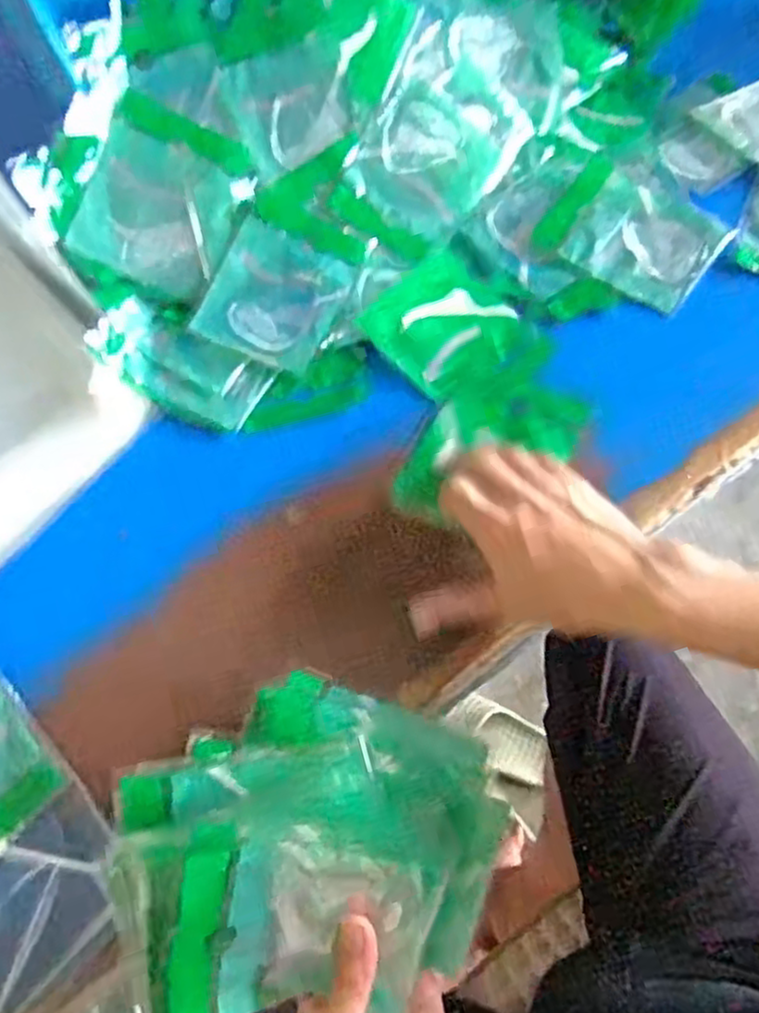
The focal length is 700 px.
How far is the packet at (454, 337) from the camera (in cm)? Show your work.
Edges: (412, 267), (526, 374)
Real span: about 12.1 cm
Span in pixels = sqrt((526 - 412)^2 + (374 - 267)^2) = 156 px
Depth = focal length * real span / span in pixels = 700 * 12.1 / 156 = 54.3 cm
